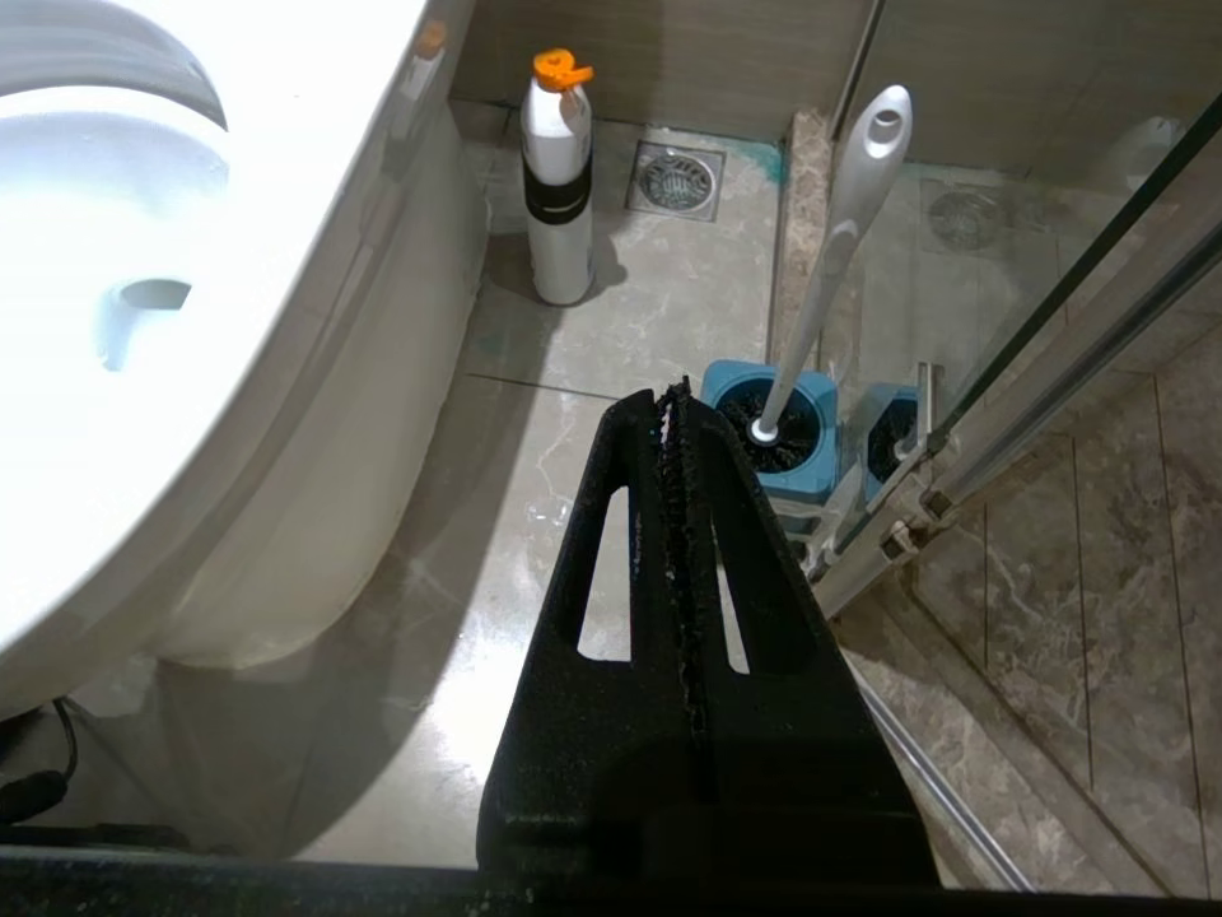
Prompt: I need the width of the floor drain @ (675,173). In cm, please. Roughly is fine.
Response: 9

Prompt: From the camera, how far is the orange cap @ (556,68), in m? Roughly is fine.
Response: 0.59

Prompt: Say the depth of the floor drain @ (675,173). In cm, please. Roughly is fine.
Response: 90

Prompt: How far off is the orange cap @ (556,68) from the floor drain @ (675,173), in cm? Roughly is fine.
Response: 33

